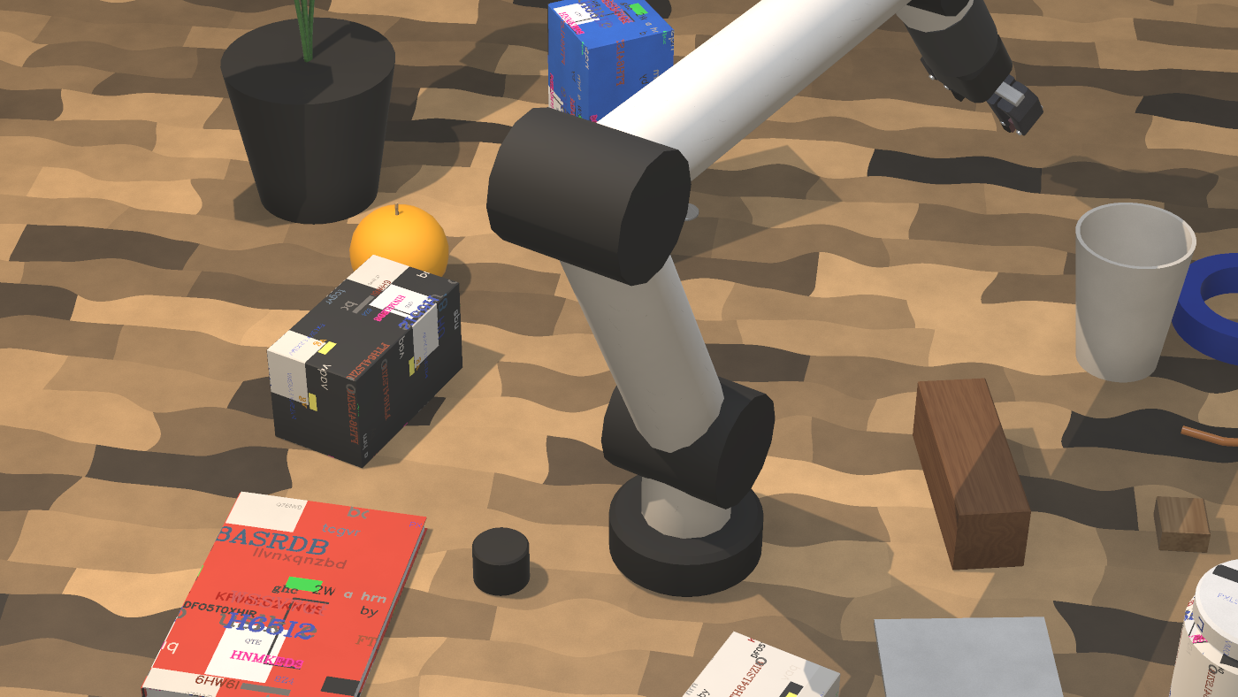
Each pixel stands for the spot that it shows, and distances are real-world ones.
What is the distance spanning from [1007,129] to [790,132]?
0.799 feet

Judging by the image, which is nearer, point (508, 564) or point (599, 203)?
point (599, 203)

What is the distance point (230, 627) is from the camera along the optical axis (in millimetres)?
1526

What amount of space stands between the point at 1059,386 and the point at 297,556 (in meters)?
0.561

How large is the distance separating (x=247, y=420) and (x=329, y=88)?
0.283 meters

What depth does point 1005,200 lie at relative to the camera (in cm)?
194.2

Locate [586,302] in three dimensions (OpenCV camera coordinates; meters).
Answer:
(-0.018, -0.026, 1.369)

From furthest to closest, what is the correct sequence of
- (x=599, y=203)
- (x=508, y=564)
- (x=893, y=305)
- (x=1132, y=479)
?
1. (x=893, y=305)
2. (x=1132, y=479)
3. (x=508, y=564)
4. (x=599, y=203)

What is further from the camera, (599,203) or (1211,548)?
(1211,548)

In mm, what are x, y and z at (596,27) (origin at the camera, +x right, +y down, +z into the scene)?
(-16, -230, 1745)

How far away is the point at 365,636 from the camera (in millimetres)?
1520

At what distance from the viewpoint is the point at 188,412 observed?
1718 millimetres

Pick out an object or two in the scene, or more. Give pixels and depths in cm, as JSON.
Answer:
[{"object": "cup", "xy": [1126, 294], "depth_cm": 169.5}]

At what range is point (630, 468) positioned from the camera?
1.539m

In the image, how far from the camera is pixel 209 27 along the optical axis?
2161 mm

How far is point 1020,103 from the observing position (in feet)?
5.860

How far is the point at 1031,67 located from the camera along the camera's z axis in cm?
211.1

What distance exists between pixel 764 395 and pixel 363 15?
0.800m
